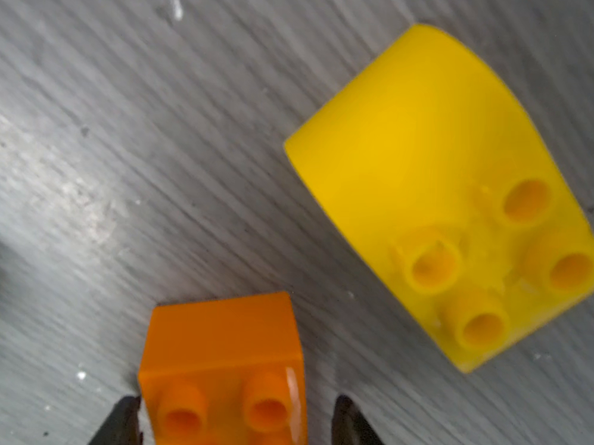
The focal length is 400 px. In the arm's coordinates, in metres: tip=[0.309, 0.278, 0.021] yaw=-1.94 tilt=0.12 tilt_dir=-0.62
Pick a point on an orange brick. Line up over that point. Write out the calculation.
Orange brick: at (221, 366)
Where the gripper would land: (245, 415)
Offset right in the image: about -0.004 m
Offset up in the image: about 0.025 m
Image right, in the arm's axes = (cos(yaw), sin(yaw)) = (cos(-1.94), sin(-1.94)) = (-0.361, -0.933)
Image up, in the arm's axes = (-sin(yaw), cos(yaw)) = (0.933, -0.361)
Move = offset right * image right + offset up * image up = -0.004 * (-0.361, -0.933) + 0.025 * (0.933, -0.361) = (0.025, -0.005) m
Goal = tip + move = (0.309, 0.278) + (0.025, -0.005) = (0.334, 0.273) m
Length of the move = sqrt(0.025^2 + (-0.005)^2) = 0.025 m
Lined up before the move (within 0.02 m)? 0.025 >= 0.02, so no
